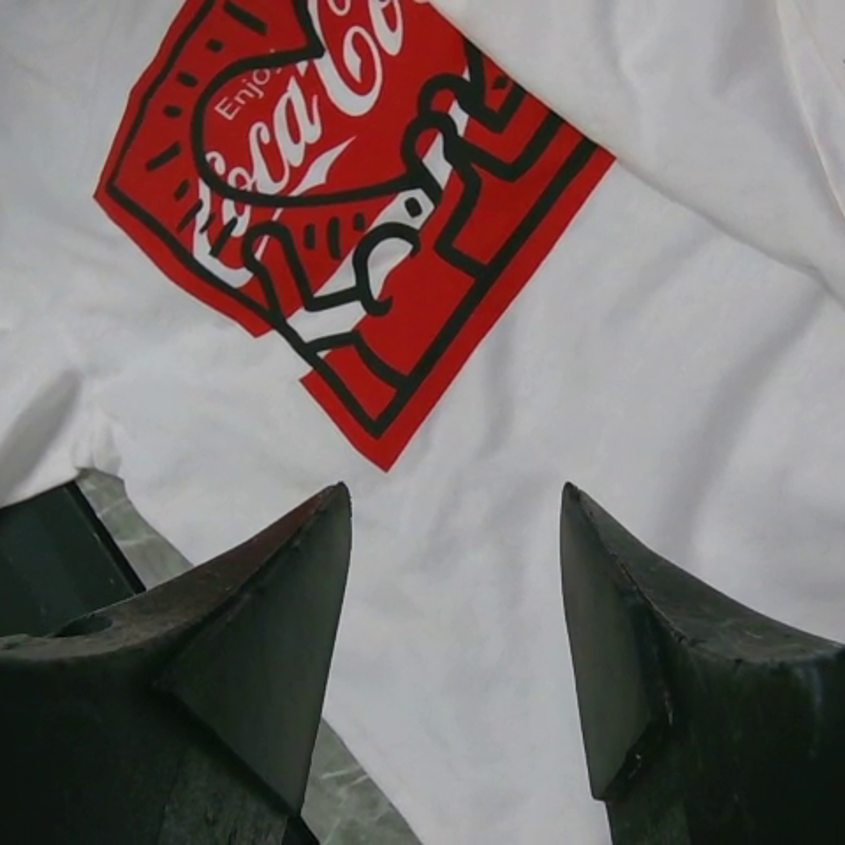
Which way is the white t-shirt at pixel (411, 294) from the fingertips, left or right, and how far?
Left by 0.025 meters
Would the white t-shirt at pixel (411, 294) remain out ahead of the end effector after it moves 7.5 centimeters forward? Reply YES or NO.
YES
